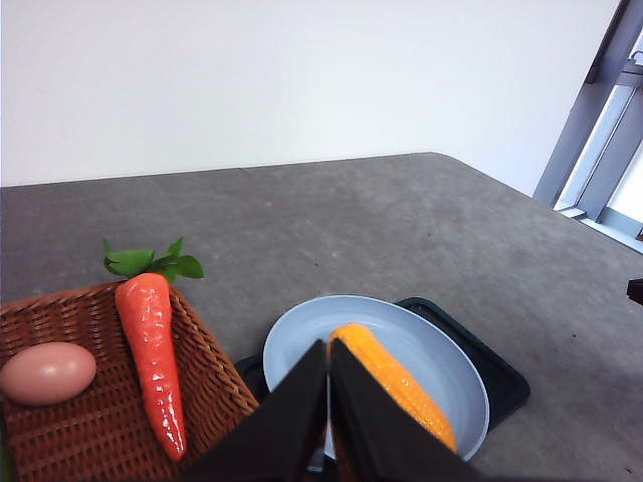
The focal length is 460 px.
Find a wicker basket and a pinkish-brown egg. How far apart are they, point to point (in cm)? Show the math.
Wicker basket: at (94, 436), depth: about 32.0 cm
Pinkish-brown egg: at (47, 374), depth: about 31.3 cm
Difference across the image: about 5.4 cm
Depth difference = 32.0 - 31.3 = 0.7 cm
Total distance = sqrt(difference across the image^2 + depth difference^2) = sqrt(5.4^2 + 0.7^2) = 5.4 cm
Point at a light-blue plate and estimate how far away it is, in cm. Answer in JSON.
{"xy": [440, 367], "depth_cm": 45.3}
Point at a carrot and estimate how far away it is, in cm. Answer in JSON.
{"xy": [144, 306], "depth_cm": 34.4}
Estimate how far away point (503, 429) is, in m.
0.419
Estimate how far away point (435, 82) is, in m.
0.990
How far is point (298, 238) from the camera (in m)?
0.632
